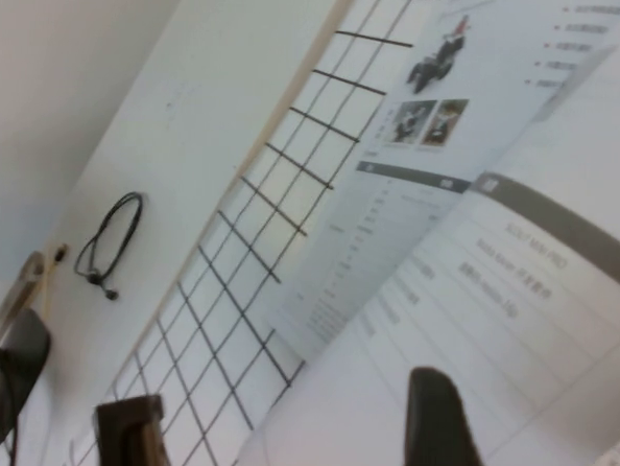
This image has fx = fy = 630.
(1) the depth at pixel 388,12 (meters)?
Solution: 0.535
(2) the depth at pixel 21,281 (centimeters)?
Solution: 103.8
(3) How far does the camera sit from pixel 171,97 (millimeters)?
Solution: 912
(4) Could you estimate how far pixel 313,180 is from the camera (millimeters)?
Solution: 504
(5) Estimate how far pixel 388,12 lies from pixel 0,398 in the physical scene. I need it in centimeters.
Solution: 68.6
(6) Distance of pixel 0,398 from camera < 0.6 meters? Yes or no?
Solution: no
